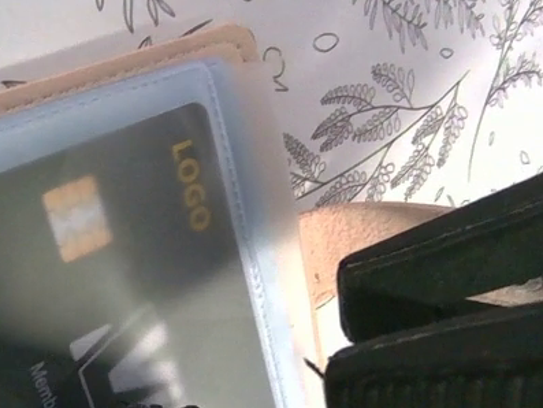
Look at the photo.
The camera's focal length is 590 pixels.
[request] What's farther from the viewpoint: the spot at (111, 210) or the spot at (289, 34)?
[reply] the spot at (289, 34)
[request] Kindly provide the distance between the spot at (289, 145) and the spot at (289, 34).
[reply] 2.2 cm
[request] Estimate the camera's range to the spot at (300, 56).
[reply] 12.6 cm
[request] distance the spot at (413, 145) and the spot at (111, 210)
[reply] 9.4 cm
